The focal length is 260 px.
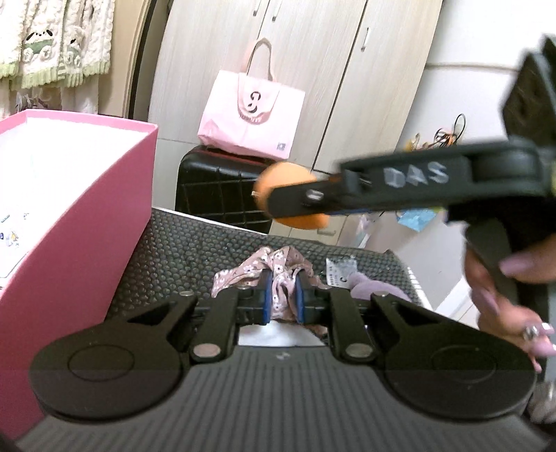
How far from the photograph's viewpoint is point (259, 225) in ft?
2.945

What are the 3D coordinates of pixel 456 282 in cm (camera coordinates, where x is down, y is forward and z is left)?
(19.3, 60.1, -50.3)

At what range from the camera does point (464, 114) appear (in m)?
0.668

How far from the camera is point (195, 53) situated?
765 millimetres

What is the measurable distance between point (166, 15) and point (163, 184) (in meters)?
0.771

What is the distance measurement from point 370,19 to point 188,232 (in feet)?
3.316

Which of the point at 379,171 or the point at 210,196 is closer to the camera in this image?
the point at 379,171

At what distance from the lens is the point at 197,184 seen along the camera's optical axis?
2.637 ft

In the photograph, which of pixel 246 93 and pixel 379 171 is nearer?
pixel 379 171

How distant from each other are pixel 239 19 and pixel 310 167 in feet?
2.161

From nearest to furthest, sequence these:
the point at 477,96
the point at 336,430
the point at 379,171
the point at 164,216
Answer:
the point at 336,430 < the point at 379,171 < the point at 164,216 < the point at 477,96

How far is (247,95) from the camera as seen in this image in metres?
0.799

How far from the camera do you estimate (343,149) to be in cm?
103.8

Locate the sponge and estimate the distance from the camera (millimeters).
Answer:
(278, 179), 159 millimeters

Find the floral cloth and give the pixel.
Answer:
[275, 275]

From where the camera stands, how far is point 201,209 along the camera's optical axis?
844mm

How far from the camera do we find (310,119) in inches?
37.60

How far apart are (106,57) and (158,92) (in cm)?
29.1

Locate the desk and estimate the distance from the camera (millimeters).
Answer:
[181, 250], 254 millimeters

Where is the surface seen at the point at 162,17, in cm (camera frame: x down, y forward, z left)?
(-86.4, 79.9, 51.8)
